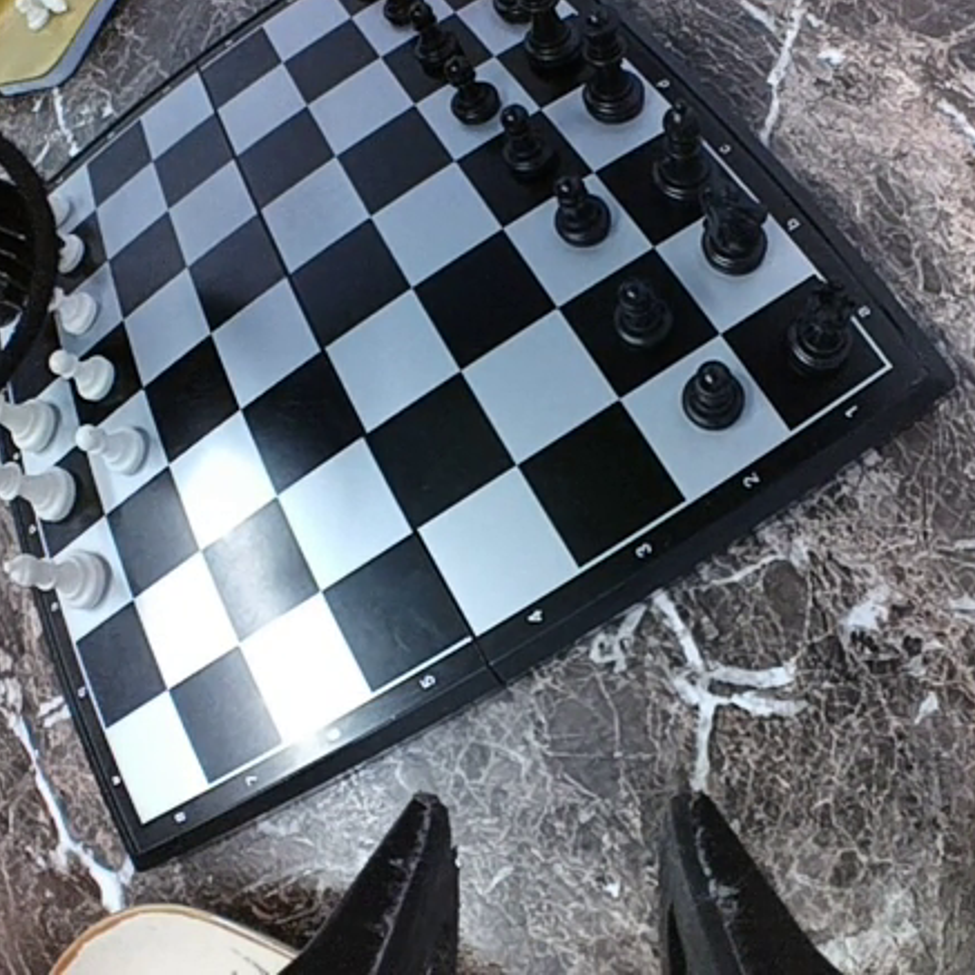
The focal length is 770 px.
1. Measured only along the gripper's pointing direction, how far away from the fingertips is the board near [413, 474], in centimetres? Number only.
11.8
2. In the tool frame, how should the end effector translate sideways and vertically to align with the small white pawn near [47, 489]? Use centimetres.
left 17.2; down 2.2
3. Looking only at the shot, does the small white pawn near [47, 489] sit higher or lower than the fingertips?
higher
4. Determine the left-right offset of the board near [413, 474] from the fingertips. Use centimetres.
left 3.9
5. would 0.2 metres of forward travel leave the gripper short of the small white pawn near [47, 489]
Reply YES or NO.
NO
